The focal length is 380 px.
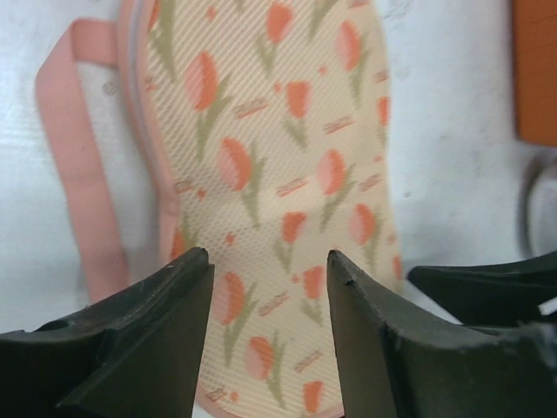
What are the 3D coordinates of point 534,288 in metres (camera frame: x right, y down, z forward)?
(0.180, 0.056, 0.260)

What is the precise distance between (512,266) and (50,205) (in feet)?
0.99

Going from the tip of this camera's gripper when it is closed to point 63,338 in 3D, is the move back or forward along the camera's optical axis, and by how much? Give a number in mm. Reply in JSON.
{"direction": "back", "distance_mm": 92}

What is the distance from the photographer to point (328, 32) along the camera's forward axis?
0.746ft

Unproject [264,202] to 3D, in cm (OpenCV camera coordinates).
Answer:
(-0.8, -0.4, 22.1)

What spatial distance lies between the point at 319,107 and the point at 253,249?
96 mm

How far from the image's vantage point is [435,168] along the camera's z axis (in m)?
0.36

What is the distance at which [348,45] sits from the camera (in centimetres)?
23.8

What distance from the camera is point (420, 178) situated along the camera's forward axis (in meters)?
0.35

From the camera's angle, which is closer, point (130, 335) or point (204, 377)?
point (130, 335)

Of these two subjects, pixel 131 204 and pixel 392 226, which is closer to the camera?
pixel 131 204

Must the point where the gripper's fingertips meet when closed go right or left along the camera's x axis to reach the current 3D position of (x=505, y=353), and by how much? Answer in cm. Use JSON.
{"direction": "right", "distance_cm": 2.5}

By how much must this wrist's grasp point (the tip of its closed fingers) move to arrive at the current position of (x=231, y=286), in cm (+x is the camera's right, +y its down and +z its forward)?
(-2.3, 2.5, 6.7)

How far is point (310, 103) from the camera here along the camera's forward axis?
22.9cm

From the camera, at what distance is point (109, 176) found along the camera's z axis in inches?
8.01

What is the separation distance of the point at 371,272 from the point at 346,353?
0.19 metres

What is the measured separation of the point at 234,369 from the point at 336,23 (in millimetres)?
216

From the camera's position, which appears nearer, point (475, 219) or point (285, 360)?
point (285, 360)

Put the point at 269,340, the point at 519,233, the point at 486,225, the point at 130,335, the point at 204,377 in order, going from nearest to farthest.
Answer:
the point at 130,335 → the point at 204,377 → the point at 269,340 → the point at 486,225 → the point at 519,233

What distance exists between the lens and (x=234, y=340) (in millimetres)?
219

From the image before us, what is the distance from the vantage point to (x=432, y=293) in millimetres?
284

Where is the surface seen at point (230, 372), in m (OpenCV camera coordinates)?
(-0.028, 0.095, 0.216)

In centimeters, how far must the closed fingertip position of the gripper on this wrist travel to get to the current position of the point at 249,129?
8.7

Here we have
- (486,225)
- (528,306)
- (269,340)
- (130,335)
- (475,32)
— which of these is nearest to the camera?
(130,335)

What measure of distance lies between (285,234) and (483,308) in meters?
0.17

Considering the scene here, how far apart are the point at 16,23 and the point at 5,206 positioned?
86 millimetres

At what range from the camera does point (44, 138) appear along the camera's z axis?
0.18 meters
